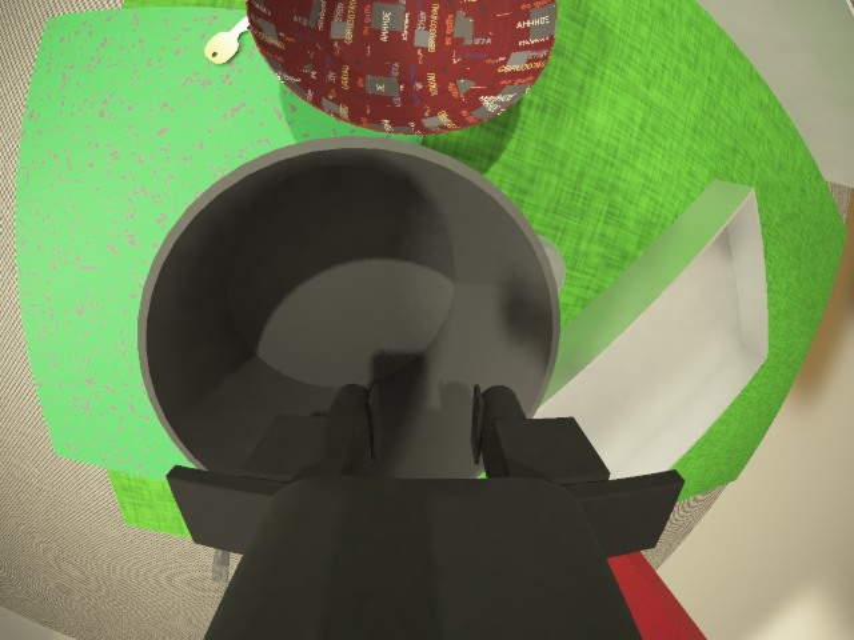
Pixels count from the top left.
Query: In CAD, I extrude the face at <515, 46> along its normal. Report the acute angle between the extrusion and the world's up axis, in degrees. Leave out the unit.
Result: 62
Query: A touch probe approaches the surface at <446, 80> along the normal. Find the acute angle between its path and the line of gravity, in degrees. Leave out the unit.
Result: 48
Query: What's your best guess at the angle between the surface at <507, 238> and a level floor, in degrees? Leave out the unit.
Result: 89
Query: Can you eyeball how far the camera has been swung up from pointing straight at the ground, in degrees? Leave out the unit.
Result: 28
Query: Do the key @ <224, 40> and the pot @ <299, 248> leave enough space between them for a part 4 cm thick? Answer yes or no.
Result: yes
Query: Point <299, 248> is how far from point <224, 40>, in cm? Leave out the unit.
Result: 15
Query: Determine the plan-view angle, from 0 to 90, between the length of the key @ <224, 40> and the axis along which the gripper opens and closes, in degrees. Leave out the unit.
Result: 44
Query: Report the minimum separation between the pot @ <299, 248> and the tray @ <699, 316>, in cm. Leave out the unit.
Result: 7
